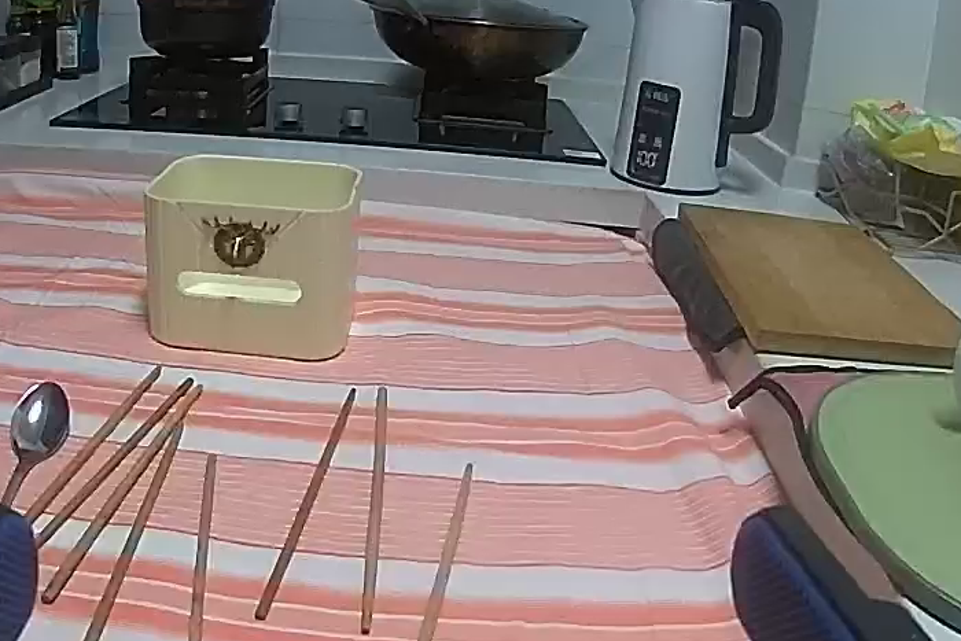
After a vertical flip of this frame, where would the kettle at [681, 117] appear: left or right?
Right.
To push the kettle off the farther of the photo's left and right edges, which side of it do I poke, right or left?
Right.
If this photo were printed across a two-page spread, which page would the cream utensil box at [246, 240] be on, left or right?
Left.
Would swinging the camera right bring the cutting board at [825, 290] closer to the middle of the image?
Yes.
